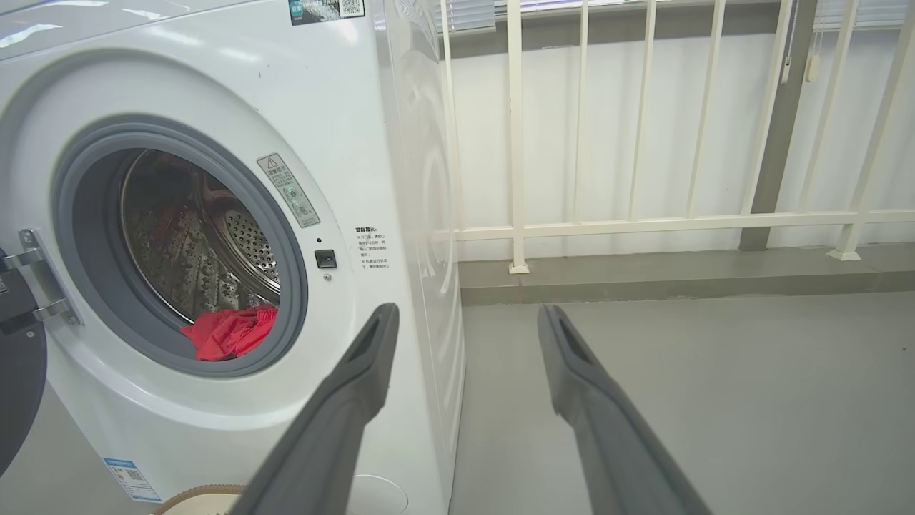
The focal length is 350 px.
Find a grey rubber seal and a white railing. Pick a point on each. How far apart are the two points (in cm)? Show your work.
Grey rubber seal: pixel (144, 322), depth ≈ 49.7 cm
White railing: pixel (633, 226), depth ≈ 125.3 cm
Gap in the image plane ≈ 112.1 cm
Depth gap = 125.3 − 49.7 = 75.6 cm
Straight-line distance = √(gap in the image plane² + depth gap²) = √(112.1² + 75.6²) = 135.2 cm
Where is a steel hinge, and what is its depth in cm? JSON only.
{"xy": [58, 305], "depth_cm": 45.2}
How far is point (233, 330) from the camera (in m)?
0.532
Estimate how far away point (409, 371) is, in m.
0.428
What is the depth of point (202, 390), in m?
0.503
